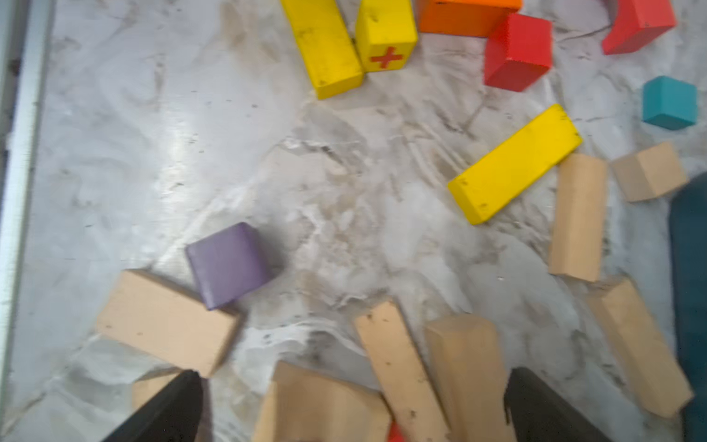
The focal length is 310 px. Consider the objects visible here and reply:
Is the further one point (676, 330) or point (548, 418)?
point (676, 330)

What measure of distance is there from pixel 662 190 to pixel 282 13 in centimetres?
26.7

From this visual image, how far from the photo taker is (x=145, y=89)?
180 mm

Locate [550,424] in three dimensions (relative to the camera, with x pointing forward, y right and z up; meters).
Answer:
(0.077, 0.048, -0.046)

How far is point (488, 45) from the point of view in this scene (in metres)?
0.210

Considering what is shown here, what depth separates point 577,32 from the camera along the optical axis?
22.8 cm

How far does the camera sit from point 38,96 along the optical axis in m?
0.172

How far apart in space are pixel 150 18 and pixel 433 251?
0.711 ft

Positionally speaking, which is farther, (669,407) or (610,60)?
(610,60)

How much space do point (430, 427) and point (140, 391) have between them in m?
0.144

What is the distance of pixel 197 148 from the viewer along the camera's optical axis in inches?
7.11

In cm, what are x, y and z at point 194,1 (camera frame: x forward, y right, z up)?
(19.0, -9.9, 12.8)

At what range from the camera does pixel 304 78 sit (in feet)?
0.639

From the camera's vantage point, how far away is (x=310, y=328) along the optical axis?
0.178 m

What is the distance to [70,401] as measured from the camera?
0.521 feet

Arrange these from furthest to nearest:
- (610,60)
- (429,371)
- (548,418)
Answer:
1. (610,60)
2. (429,371)
3. (548,418)

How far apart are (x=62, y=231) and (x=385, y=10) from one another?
0.209 meters

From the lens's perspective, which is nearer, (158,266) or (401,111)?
(158,266)

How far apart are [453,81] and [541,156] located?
0.073 m

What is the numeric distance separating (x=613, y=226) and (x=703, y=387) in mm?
100

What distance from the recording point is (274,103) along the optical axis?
190 millimetres

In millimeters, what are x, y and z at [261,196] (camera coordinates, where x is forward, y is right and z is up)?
(183, -54, 14)

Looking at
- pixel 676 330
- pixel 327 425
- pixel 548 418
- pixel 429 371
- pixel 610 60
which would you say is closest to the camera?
pixel 548 418
